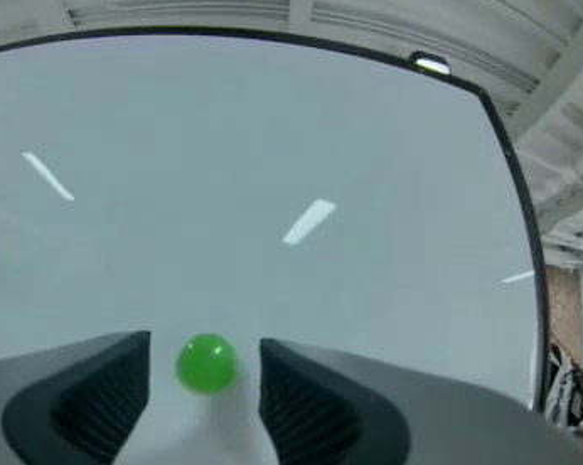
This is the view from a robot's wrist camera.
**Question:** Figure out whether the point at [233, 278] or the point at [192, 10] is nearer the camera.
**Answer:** Looks like the point at [233, 278].

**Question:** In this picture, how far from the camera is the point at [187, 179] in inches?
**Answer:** Looks like 6.4 inches.

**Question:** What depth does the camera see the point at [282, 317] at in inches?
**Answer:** 5.8 inches.

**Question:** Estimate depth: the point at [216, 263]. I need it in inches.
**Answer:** The camera is 5.9 inches from the point at [216, 263].

